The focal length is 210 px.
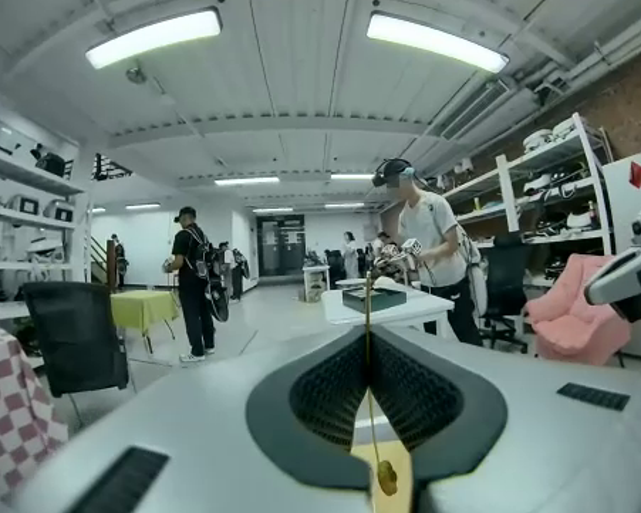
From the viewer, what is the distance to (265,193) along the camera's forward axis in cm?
511.8

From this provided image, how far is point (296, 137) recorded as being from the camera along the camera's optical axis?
3.291 meters

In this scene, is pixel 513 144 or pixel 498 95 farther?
pixel 513 144

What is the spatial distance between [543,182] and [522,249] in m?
0.729

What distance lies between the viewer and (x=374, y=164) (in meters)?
4.432

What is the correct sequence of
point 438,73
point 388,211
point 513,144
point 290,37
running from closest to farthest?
point 290,37 < point 438,73 < point 513,144 < point 388,211

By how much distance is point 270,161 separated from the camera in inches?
164.20

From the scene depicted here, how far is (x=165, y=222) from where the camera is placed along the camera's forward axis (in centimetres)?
475.1

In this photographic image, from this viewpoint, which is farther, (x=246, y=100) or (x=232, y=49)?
(x=246, y=100)

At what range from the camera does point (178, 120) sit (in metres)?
2.515

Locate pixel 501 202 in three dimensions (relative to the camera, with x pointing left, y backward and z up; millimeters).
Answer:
(-2179, -1986, 612)

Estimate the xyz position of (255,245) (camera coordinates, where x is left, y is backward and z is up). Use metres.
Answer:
(1.756, -5.810, 0.282)

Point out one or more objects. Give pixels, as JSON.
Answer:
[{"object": "spoon", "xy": [385, 475]}]

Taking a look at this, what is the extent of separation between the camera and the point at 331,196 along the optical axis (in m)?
5.004

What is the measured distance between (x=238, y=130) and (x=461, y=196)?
3.705m

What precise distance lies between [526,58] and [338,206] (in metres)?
4.681

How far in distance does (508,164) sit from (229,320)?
15.801 ft

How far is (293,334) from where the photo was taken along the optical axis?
9.948 feet
